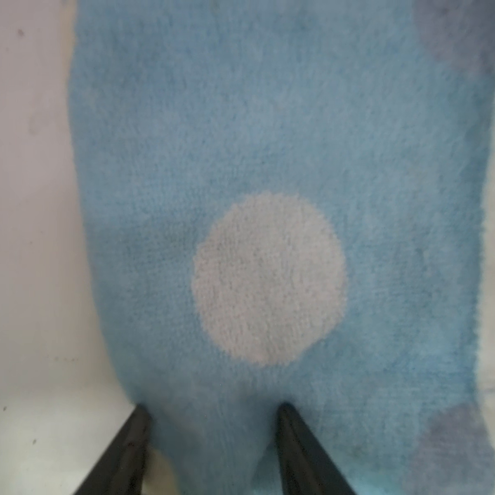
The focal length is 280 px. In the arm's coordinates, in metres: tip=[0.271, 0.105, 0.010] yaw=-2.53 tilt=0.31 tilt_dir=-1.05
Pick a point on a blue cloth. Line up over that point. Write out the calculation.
Blue cloth: at (273, 150)
Spot straight below the gripper: (214, 417)
Gap right in the image ~ 0.018 m
Gap up in the image ~ 0.083 m
Image right, in the arm's axes = (cos(yaw), sin(yaw)) = (cos(-2.53), sin(-2.53)) = (-0.819, -0.574)
Image up, in the arm's axes = (-sin(yaw), cos(yaw)) = (0.574, -0.819)
Move = gap right * image right + gap up * image up = 0.018 * (-0.819, -0.574) + 0.083 * (0.574, -0.819) = (0.033, -0.078) m
Target = tip + move = (0.271, 0.105) + (0.033, -0.078) = (0.304, 0.027) m
Distance to move = sqrt(0.033**2 + (-0.078)**2) = 0.085 m
Lined up before moving (within 0.02 m)? 0.085 >= 0.02, so no
